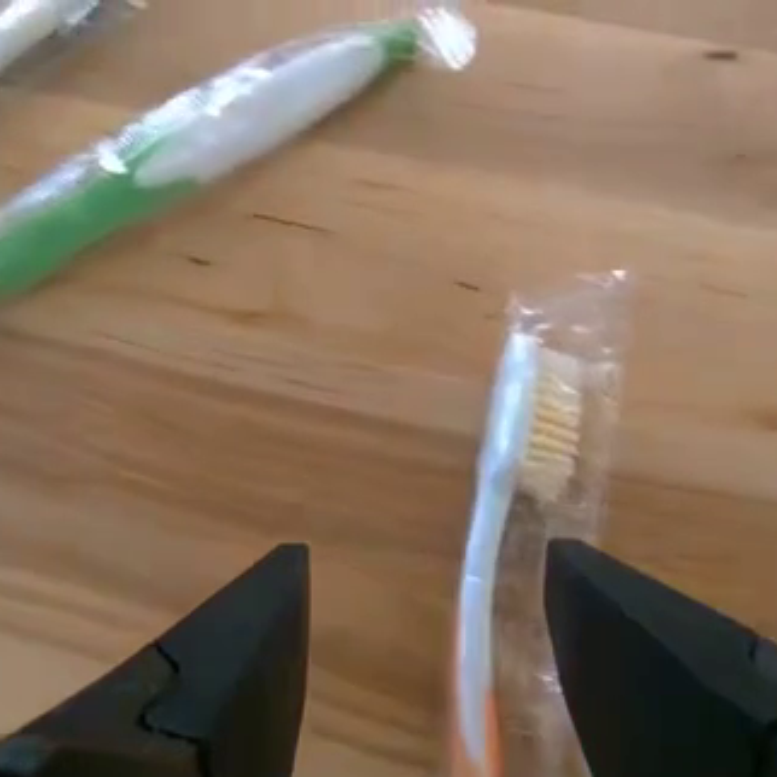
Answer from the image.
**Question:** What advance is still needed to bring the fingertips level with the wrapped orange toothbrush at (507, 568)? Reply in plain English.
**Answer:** The along-axis distance from the fingertips to the wrapped orange toothbrush at (507, 568) works out to 2.7 cm.

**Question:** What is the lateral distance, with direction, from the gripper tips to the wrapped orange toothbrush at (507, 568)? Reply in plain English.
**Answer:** The arm's lateral step to align the jaws with the wrapped orange toothbrush at (507, 568) is 1.5 cm right.

